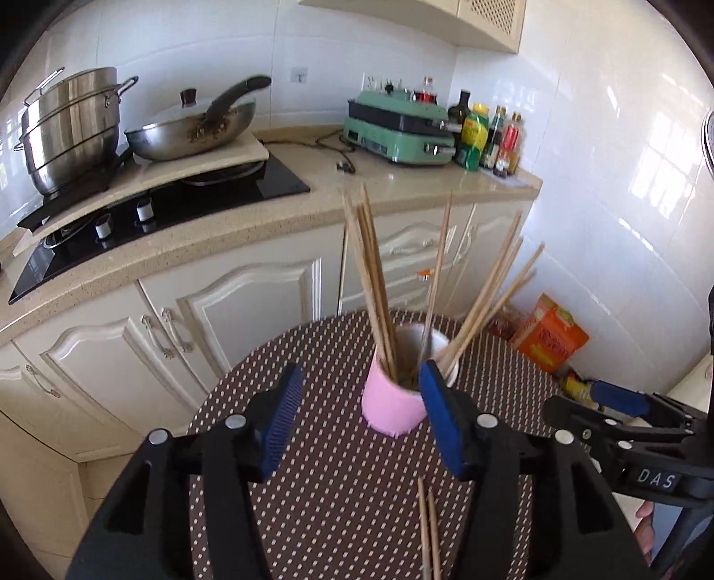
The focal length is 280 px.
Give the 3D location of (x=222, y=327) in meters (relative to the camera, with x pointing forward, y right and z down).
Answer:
(0.520, -0.287, 0.059)

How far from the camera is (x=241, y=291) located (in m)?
0.49

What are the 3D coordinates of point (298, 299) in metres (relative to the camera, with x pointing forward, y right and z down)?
(0.589, -0.133, 0.001)

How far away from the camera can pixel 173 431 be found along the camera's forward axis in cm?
67.4

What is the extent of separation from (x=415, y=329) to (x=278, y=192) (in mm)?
376

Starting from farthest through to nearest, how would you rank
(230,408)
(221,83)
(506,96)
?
(506,96) → (221,83) → (230,408)

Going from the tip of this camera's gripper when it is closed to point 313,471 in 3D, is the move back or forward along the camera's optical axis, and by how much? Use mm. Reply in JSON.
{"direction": "forward", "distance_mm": 118}

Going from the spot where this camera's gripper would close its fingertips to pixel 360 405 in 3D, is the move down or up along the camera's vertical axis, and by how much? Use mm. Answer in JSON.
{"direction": "down", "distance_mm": 92}

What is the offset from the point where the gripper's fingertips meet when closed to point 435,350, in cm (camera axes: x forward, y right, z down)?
(13.2, 7.6, 1.7)

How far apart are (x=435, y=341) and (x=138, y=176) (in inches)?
23.12

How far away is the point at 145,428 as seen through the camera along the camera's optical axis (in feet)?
1.93

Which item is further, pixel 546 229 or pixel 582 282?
pixel 546 229

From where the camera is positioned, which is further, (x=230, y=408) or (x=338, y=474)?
(x=230, y=408)

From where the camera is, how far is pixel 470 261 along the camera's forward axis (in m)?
0.89

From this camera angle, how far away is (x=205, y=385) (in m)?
0.61

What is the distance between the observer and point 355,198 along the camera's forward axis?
0.50 m

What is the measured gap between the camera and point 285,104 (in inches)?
28.65

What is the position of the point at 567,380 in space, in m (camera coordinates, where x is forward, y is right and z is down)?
(0.800, 0.803, 0.315)

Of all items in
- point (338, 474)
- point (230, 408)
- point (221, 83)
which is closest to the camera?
point (338, 474)

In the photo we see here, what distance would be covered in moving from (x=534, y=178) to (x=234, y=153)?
985 mm

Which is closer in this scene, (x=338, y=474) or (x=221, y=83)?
(x=338, y=474)

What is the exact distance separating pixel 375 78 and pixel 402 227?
697 millimetres

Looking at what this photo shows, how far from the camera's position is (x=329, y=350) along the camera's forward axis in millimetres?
361

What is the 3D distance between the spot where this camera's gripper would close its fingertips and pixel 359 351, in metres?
0.24

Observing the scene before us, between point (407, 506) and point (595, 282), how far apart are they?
38.17 inches

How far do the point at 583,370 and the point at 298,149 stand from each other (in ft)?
4.32

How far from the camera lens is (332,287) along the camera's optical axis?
61.5cm
